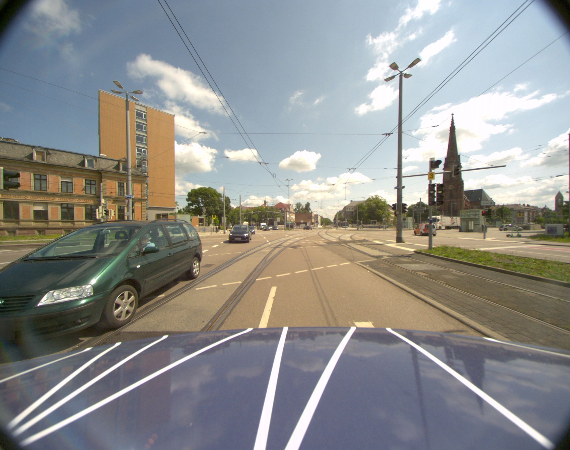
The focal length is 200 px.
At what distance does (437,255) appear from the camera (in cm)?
991

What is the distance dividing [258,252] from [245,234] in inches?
214

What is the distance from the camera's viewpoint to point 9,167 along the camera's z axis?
27.6 metres

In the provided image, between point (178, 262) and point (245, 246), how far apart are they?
1117 cm

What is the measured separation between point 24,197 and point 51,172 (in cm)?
470

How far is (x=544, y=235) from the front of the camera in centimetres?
2086

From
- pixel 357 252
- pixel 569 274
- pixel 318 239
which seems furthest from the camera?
pixel 318 239

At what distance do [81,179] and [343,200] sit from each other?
42.1 m

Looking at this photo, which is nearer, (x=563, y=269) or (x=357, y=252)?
(x=563, y=269)

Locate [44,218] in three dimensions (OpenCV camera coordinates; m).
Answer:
(-36.17, -1.28, 29.94)

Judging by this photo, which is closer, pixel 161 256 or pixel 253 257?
pixel 161 256

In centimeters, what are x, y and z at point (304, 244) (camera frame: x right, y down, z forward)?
(163, 156, 1788)

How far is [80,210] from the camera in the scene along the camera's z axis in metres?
32.1

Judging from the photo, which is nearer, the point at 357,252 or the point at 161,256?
the point at 161,256

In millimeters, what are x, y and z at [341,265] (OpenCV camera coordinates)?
(2278, 1583, 8176)

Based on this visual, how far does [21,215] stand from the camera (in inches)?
1112

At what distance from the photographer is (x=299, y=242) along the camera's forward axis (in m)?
19.8

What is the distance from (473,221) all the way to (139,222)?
61842 millimetres

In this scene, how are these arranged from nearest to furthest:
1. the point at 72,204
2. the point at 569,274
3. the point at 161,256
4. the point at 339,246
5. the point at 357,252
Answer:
1. the point at 161,256
2. the point at 569,274
3. the point at 357,252
4. the point at 339,246
5. the point at 72,204

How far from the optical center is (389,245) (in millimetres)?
16343

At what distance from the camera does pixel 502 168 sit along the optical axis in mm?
15689

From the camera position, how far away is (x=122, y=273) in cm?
323

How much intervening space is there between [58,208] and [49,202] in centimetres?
123
